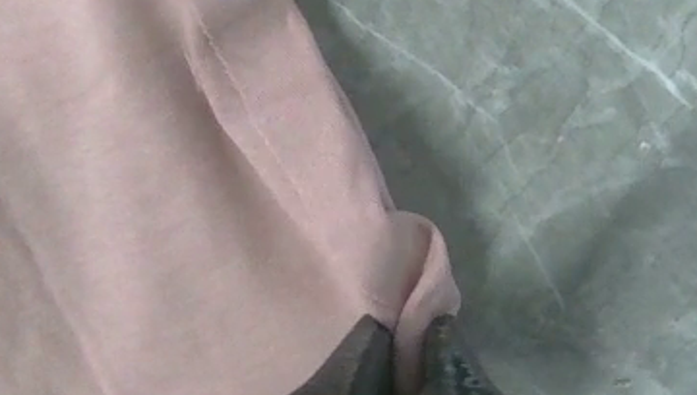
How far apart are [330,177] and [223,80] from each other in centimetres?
2.4

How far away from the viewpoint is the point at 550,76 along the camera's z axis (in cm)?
13.8

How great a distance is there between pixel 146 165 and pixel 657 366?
0.098 meters

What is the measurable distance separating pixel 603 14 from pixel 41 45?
9.5cm

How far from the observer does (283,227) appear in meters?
0.149

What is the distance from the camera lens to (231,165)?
14.8cm

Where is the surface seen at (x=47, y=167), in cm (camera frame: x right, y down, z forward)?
(-5.3, -0.5, 15.5)

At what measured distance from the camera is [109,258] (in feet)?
0.515

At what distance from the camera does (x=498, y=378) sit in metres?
0.151

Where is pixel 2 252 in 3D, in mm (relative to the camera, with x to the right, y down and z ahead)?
(-63, 10, 160)

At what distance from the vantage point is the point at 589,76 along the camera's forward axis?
13.7 cm

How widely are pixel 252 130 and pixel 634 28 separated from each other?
0.216ft

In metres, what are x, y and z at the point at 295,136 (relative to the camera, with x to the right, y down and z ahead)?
(-0.009, -0.010, 0.144)

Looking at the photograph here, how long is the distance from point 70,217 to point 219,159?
3.0 centimetres

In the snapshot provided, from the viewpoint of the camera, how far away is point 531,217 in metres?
0.144

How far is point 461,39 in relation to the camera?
139 mm

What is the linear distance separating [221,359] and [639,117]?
0.285ft

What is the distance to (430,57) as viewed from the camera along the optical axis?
140 mm
